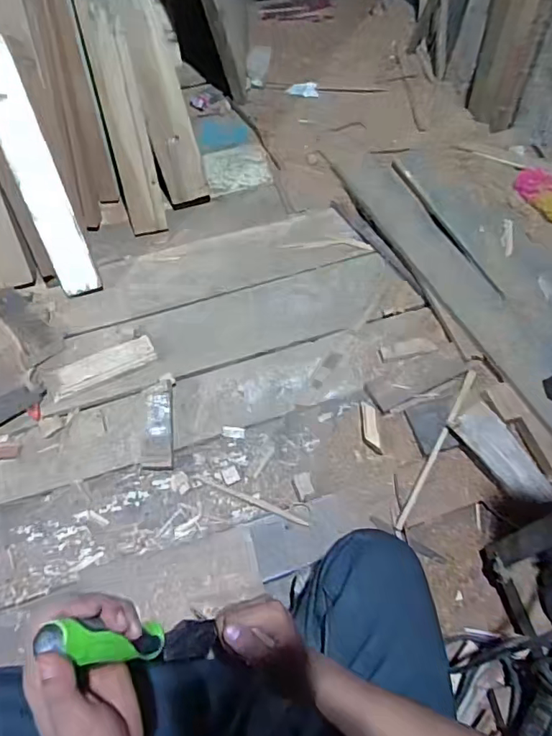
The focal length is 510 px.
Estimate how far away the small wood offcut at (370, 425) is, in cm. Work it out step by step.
Endpoints: (366, 402), (375, 452)
Real size: about 10.0 cm
Size in the image = sqrt((375 - 366)^2 + (452 - 402)^2) = 51 px
Depth = focal length * real size / size in the image = 510 * 10.0 / 51 = 100.0 cm
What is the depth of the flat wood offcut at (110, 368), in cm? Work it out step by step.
Endpoints: (55, 388), (154, 347)
Real size: about 22.0 cm
Size in the image = sqrt((154 - 55)^2 + (388 - 347)^2) = 107 px
Depth = focal length * real size / size in the image = 510 * 22.0 / 107 = 104.9 cm
